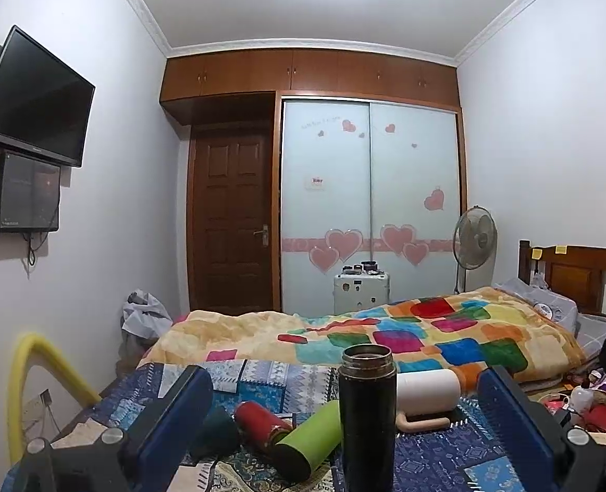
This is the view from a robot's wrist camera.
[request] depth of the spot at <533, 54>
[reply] The spot at <533, 54> appears at a camera distance of 130.1 centimeters.
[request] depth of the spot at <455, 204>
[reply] The spot at <455, 204> appears at a camera distance of 240.2 centimeters.
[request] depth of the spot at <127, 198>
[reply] The spot at <127, 198> appears at a camera distance of 194.5 centimeters.
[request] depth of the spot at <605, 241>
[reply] The spot at <605, 241> appears at a camera distance of 96.1 centimeters.
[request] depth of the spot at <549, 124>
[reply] The spot at <549, 124> appears at a camera distance of 129.7 centimeters.
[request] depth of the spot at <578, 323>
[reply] The spot at <578, 323> appears at a camera distance of 100.6 centimeters.
